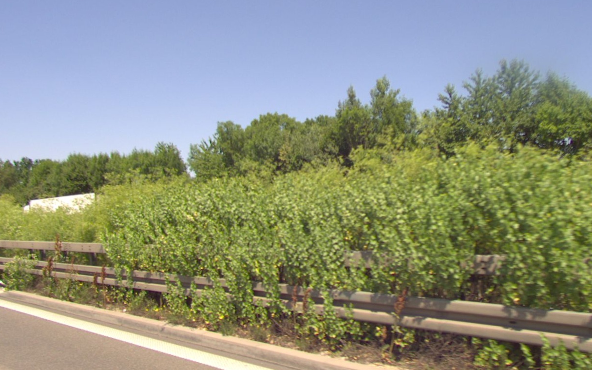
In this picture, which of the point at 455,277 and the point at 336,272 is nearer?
the point at 455,277

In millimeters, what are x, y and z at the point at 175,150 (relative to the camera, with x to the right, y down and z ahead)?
(-15087, -4072, 61903)

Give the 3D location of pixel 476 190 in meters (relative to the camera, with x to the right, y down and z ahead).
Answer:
(1.71, 0.05, 4.56)

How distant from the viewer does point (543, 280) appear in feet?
12.7

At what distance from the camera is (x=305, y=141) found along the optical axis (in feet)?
133

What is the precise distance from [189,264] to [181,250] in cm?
24

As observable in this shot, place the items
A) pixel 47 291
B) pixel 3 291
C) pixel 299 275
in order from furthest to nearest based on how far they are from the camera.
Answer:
1. pixel 3 291
2. pixel 47 291
3. pixel 299 275

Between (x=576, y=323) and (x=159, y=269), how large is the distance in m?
5.85

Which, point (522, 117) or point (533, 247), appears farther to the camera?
point (522, 117)

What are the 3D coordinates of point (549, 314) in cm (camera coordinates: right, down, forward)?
(251, 124, 466)

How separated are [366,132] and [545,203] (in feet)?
112

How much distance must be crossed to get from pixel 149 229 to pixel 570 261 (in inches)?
266

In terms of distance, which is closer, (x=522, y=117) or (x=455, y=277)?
(x=455, y=277)

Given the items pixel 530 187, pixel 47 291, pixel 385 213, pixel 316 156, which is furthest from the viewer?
pixel 316 156

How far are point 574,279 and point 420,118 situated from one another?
3.03 meters

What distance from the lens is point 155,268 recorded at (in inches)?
310

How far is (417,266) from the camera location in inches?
180

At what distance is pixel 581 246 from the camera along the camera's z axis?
151 inches

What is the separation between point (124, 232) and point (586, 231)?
25.1ft

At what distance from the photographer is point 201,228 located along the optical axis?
24.0ft

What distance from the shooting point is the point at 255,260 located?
6.24 m

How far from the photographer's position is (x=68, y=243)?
10.9 m

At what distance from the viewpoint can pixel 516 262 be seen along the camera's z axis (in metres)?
4.21
